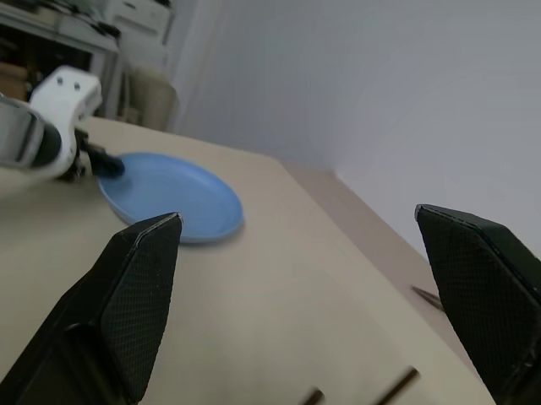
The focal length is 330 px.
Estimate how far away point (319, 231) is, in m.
0.57
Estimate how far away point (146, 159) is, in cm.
49.5
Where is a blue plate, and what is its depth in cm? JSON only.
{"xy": [175, 180], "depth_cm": 50.0}
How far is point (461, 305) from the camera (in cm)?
8.0
